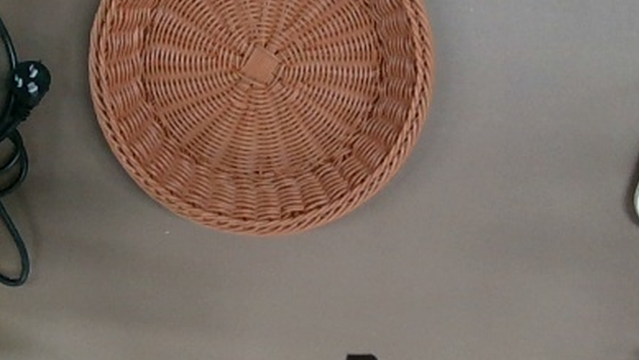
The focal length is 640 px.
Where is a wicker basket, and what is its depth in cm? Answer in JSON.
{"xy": [265, 46], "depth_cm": 57.3}
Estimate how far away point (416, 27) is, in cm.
52.7
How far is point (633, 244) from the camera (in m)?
0.62
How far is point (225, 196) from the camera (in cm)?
58.3
